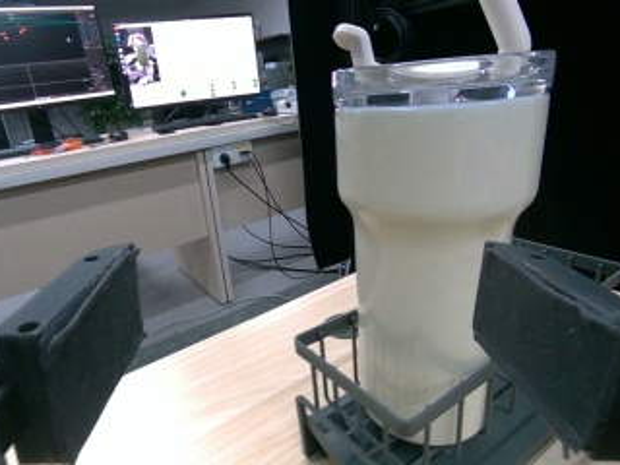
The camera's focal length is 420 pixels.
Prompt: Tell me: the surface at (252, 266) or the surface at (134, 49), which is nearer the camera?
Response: the surface at (134, 49)

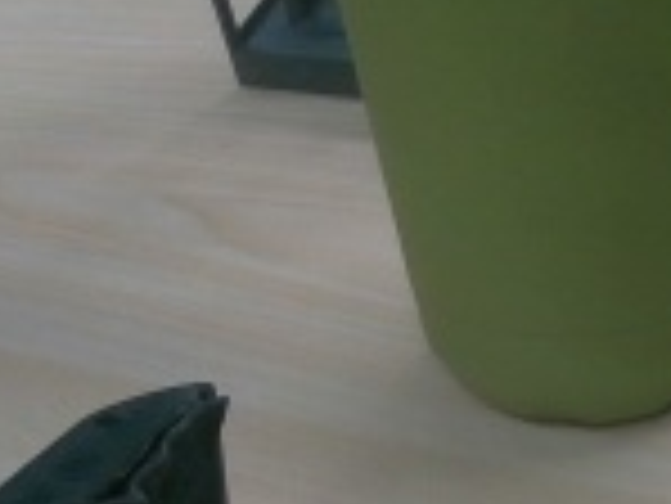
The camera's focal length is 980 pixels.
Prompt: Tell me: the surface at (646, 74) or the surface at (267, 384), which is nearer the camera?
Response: the surface at (646, 74)

